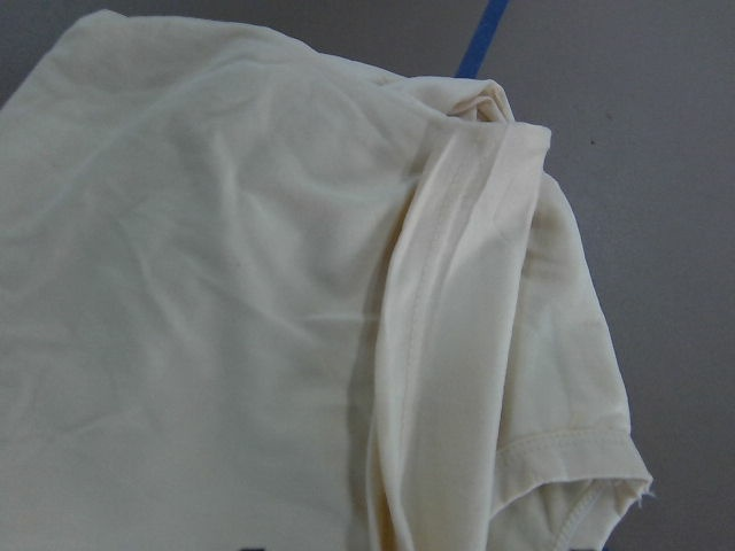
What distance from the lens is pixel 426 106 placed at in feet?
0.755

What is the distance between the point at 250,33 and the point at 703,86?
250mm

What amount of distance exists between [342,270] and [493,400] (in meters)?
0.076

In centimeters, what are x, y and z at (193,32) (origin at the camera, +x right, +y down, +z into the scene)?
(-7.7, -10.6, 23.3)

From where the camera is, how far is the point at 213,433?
0.184 metres

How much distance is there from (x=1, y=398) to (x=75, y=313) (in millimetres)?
36

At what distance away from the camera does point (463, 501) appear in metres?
0.189

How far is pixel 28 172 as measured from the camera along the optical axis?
0.728 ft

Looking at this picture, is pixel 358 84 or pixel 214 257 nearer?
pixel 214 257

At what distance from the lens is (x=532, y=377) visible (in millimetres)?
213

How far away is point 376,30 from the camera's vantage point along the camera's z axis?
282mm

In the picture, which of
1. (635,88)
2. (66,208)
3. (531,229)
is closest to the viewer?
(66,208)

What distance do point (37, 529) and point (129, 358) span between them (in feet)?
0.194

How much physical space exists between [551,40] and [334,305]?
204mm

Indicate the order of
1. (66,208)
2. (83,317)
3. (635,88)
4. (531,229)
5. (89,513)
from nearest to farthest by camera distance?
(89,513)
(83,317)
(66,208)
(531,229)
(635,88)

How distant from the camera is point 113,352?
18.8cm

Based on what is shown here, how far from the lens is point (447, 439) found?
0.195 metres

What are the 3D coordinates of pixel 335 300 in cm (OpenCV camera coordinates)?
(-1.3, 1.0, 20.6)

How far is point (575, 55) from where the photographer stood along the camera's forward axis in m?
0.294

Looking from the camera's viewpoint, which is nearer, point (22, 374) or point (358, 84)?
point (22, 374)

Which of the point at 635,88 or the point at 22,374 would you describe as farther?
the point at 635,88

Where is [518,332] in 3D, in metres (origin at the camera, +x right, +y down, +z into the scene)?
(0.063, 0.025, 0.222)

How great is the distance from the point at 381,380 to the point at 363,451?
0.086 feet
